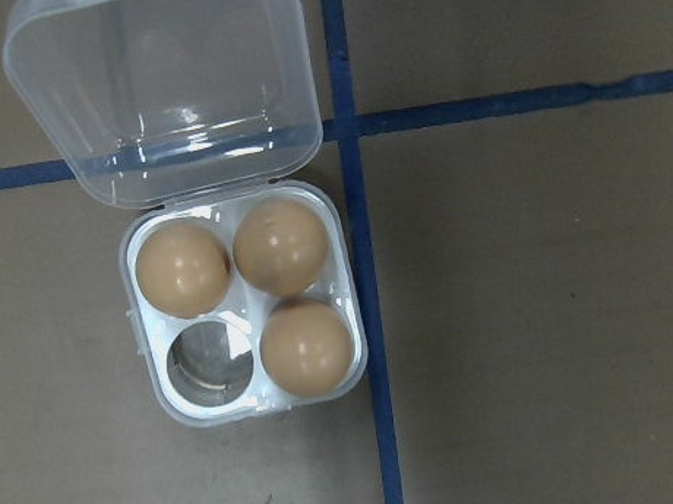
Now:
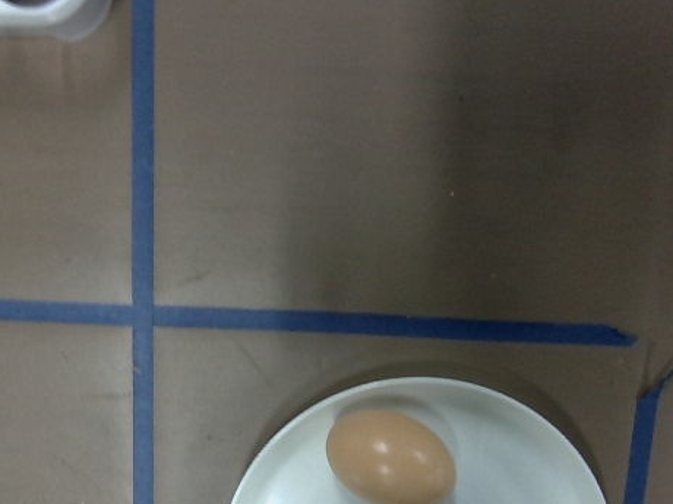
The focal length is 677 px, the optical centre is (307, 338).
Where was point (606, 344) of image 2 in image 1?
out of view
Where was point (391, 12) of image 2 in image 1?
[578, 311]
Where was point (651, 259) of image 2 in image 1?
out of view
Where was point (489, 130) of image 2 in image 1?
[671, 386]
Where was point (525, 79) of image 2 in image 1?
out of view
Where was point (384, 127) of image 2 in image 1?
[584, 399]
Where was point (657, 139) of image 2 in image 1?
out of view
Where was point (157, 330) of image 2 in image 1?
out of view
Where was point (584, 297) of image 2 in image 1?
out of view
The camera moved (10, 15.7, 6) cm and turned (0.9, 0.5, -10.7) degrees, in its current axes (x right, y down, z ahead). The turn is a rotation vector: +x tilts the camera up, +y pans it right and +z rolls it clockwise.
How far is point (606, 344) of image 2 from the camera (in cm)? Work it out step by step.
In image 1: out of view, so can't triangulate
Depth by eye ≈ 31.2 cm
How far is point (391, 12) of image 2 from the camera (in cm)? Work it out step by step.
In image 1: (578, 311)
Lens distortion: small
Corrected for the turn = (578, 311) rotated by (-0.9, -0.5, 10.7) degrees = (571, 372)
Parallax in y = 372 - 12 = 360 px
Pixels from centre = 372 - 338 = 34 px
Depth = (focal length * move down - pixels from centre * move ahead) / parallax = (677 * 15.7 - 34 * 6) / 360 = (10628.9 - 204) / 360 = 10424.9 / 360 = 29.0 cm
